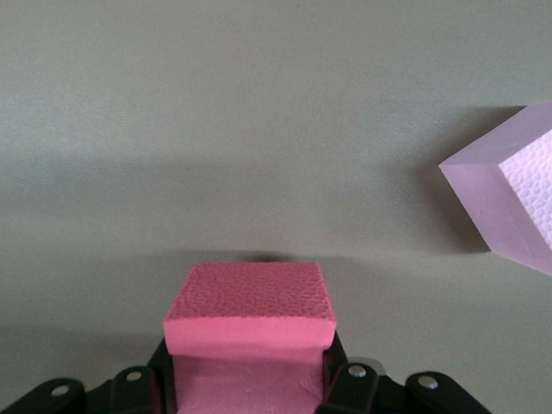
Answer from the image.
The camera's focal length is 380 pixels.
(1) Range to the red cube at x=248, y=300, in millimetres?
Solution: Approximately 138mm.
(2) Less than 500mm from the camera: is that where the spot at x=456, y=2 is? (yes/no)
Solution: Yes.
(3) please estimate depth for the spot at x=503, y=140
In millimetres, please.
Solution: 177mm or so.
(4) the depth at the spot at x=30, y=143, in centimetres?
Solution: It's roughly 21.6cm from the lens.
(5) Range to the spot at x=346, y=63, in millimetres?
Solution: The spot at x=346, y=63 sits about 207mm away.
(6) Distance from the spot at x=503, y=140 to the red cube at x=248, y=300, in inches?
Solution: I get 5.5in.
